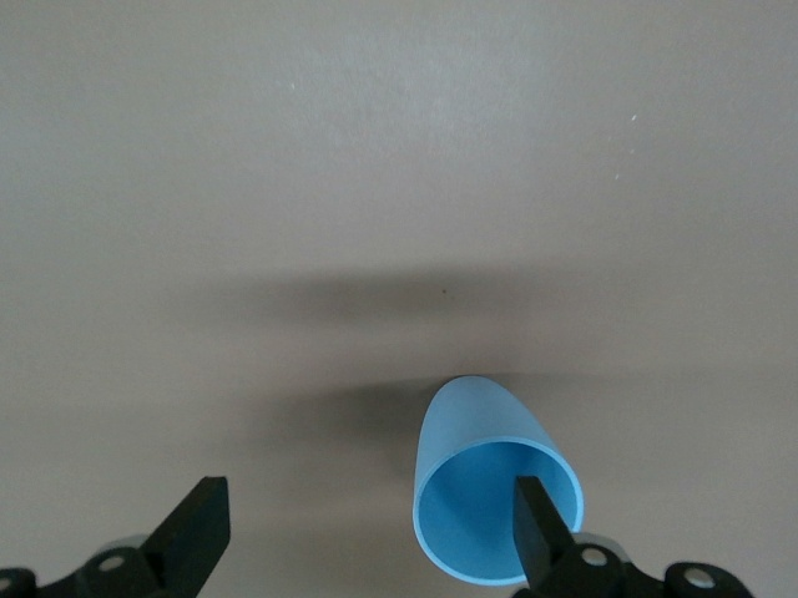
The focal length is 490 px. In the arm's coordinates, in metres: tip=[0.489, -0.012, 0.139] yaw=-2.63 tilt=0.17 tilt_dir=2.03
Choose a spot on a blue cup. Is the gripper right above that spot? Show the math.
Blue cup: pixel (490, 493)
Where the gripper would land: (388, 342)
Offset right in the picture ~ 0.059 m
Offset up in the picture ~ -0.078 m
Picture right, in the arm's axes = (cos(yaw), sin(yaw)) = (cos(-2.63), sin(-2.63)) = (-0.872, -0.490)
Picture up, in the arm's axes = (-sin(yaw), cos(yaw)) = (0.490, -0.872)
Move = offset right * picture right + offset up * picture up = 0.059 * (-0.872, -0.490) + (-0.078) * (0.490, -0.872) = (-0.090, 0.039) m
Goal = tip + move = (0.489, -0.012) + (-0.090, 0.039) = (0.399, 0.027) m
Length of the move = sqrt((-0.090)**2 + 0.039**2) = 0.098 m
Lined up (within 0.02 m)? 0.098 >= 0.02, so no
